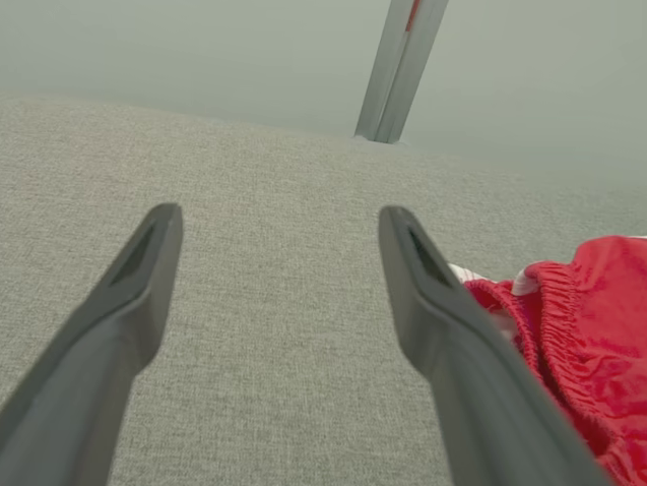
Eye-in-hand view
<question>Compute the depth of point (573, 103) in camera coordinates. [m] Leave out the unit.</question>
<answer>0.785</answer>
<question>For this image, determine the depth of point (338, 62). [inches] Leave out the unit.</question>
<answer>28.1</answer>
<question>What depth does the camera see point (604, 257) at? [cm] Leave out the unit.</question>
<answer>26.4</answer>
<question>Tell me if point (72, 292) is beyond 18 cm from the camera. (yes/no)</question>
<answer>yes</answer>
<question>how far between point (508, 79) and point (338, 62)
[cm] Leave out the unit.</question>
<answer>25.7</answer>
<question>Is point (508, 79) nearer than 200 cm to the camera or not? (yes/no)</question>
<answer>yes</answer>
